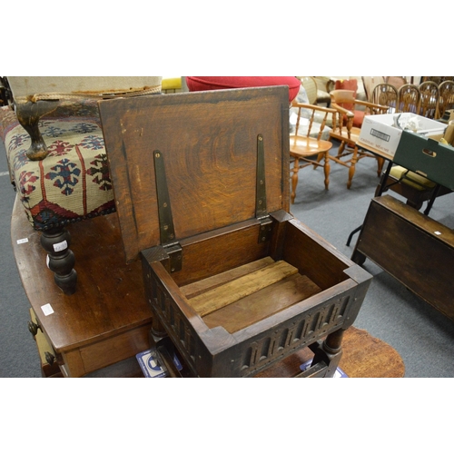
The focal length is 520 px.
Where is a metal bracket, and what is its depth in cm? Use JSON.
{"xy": [166, 215], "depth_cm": 120.5}
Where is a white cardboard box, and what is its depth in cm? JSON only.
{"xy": [392, 133], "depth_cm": 222.3}
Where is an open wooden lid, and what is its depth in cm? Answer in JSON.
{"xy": [195, 159], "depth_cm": 122.9}
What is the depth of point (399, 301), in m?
2.300
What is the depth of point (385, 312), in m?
2.226
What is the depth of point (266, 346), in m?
1.075
